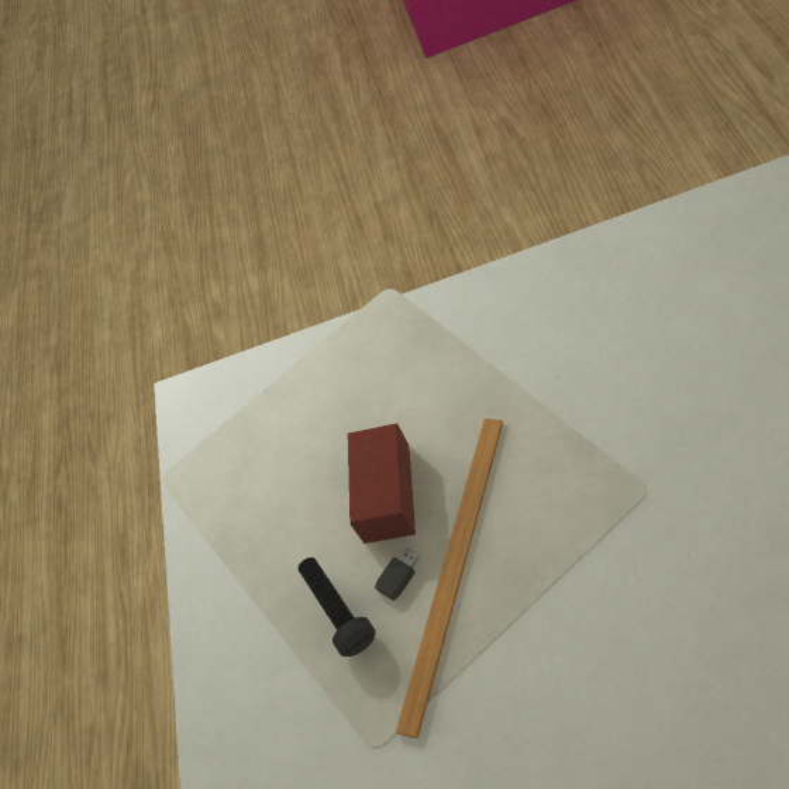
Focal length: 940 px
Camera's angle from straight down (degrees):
38 degrees
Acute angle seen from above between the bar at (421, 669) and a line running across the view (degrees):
73 degrees
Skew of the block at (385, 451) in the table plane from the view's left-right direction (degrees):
87 degrees
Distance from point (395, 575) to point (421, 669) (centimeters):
7 cm
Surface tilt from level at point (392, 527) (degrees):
90 degrees
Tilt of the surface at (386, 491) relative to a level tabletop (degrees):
0 degrees
